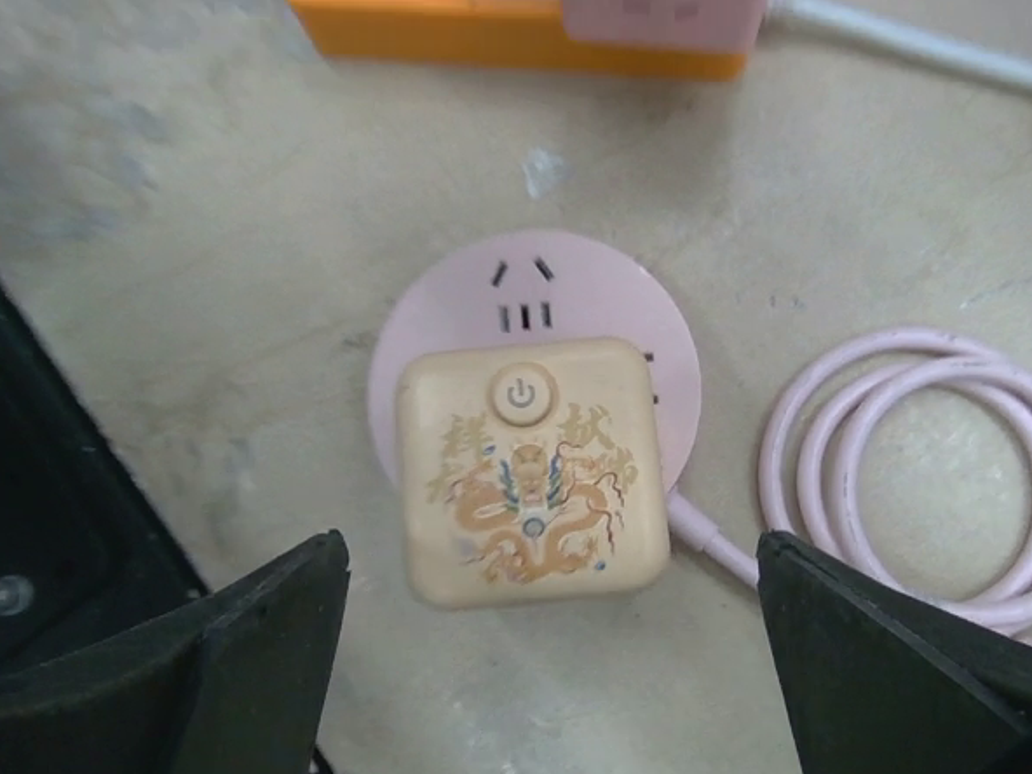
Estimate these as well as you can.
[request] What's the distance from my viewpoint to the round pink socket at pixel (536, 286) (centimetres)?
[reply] 22.9 cm
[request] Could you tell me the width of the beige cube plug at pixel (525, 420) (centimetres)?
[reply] 5.5 cm
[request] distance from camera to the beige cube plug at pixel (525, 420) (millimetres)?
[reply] 162 mm
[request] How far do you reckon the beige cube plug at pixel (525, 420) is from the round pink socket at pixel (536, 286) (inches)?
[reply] 3.1 in
